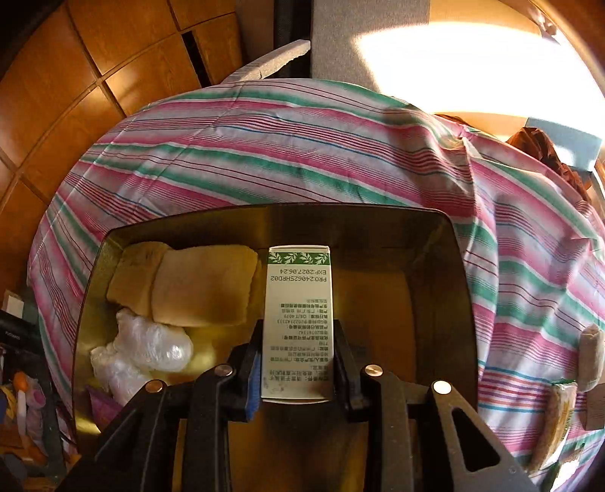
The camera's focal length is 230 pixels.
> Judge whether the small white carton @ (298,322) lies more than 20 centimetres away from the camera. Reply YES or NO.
NO.
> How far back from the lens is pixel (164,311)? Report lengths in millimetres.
I'd estimate 143 millimetres.
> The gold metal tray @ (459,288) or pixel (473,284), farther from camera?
Pixel (473,284), by depth.
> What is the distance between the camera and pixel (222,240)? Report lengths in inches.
I'd say 6.7 inches.
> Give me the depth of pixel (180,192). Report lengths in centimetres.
That's 23.3 centimetres.
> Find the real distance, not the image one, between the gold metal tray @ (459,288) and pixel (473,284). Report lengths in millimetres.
approx 57 millimetres
